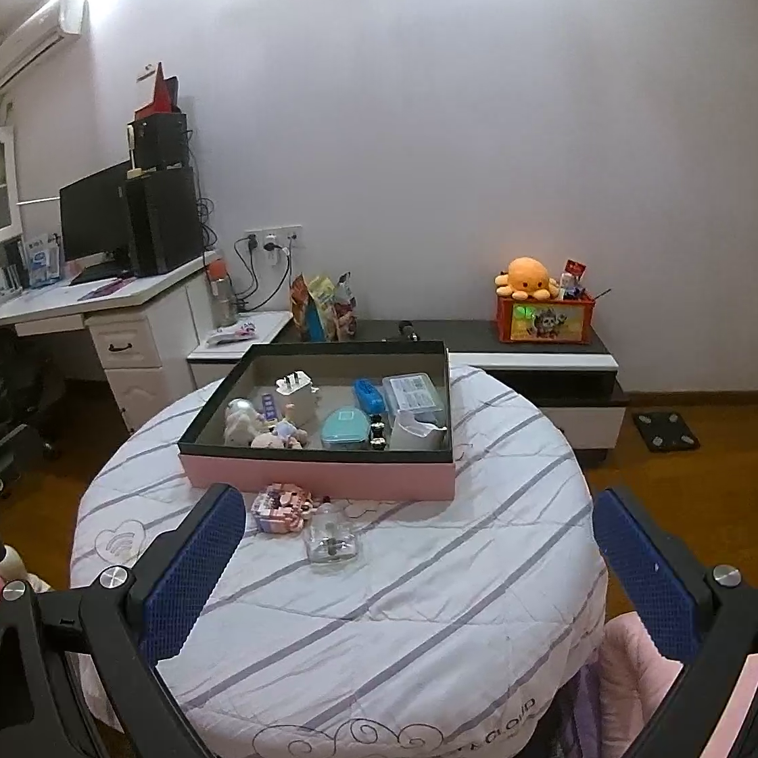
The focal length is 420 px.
Query: The orange plush at (527, 278) from the pink box at (369, 473), distance (m)?
Result: Roughly 1.092 metres
Query: Tell me how wide the orange plush is. Measure in m.
Result: Roughly 0.193 metres
Query: Which is the more distant of the orange plush and the pink box?
Result: The orange plush
